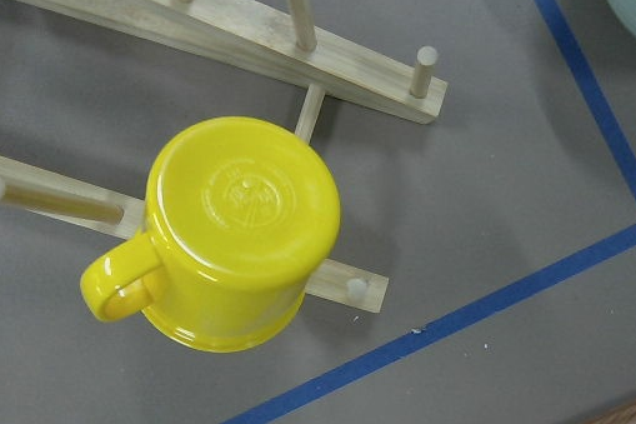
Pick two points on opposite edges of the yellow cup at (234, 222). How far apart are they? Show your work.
Actual span ≈ 9.6 cm
Edges: (164, 333), (290, 134)
Span in the image = √((290 − 164)² + (333 − 134)²) = 236 px
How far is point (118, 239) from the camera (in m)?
0.302
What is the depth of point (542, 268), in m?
0.298
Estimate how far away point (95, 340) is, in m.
0.299
